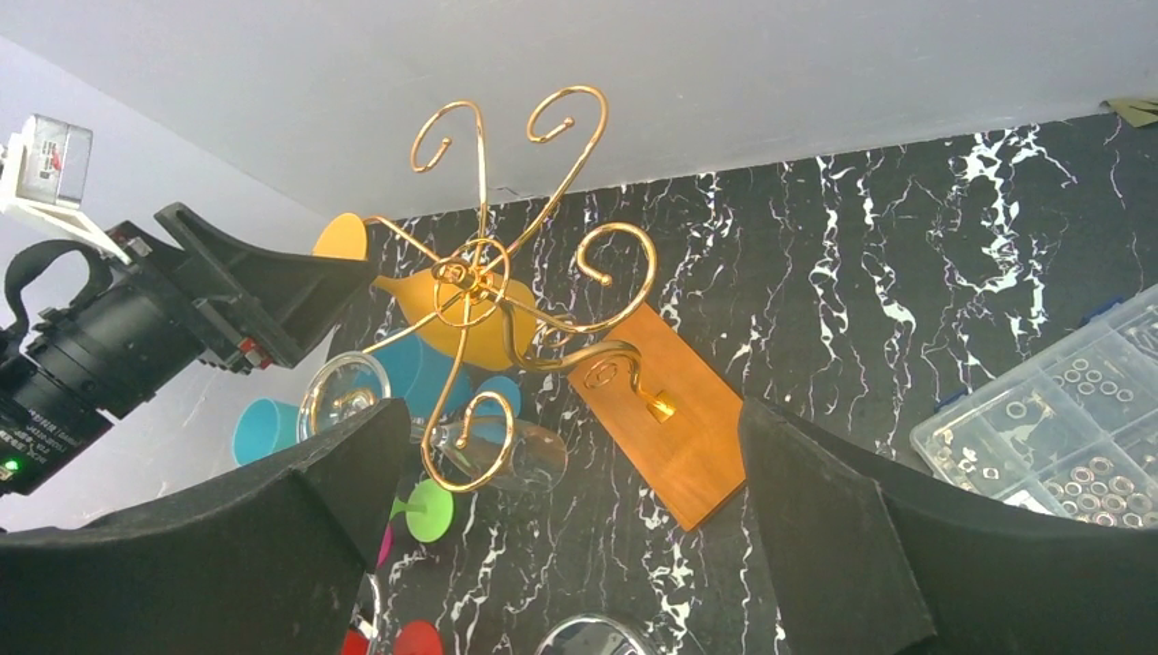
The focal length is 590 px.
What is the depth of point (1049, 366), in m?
0.424
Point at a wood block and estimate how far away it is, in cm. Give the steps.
Pixel: (682, 450)
Edge pixels: (624, 450), (718, 378)
Size in pixels = sqrt((718 - 624)^2 + (450 - 378)^2) = 118 px
Real size ≈ 11.7 cm
Depth = focal length * real size / size in pixels = 590 * 11.7 / 118 = 58.5 cm
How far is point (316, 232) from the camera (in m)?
0.975
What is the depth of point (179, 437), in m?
0.797
